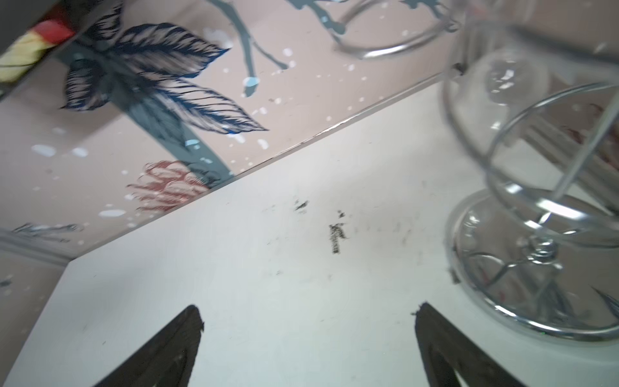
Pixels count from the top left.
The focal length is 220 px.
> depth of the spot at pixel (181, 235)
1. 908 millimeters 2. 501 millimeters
2. 501 millimeters
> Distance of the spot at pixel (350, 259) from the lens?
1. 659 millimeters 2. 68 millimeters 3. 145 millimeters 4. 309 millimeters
4. 309 millimeters
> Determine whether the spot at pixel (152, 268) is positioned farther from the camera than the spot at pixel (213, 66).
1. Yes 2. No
1. Yes
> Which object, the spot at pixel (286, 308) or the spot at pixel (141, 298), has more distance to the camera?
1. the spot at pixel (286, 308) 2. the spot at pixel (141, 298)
2. the spot at pixel (141, 298)
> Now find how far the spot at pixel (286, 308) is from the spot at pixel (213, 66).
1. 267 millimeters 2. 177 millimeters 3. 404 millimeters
3. 404 millimeters
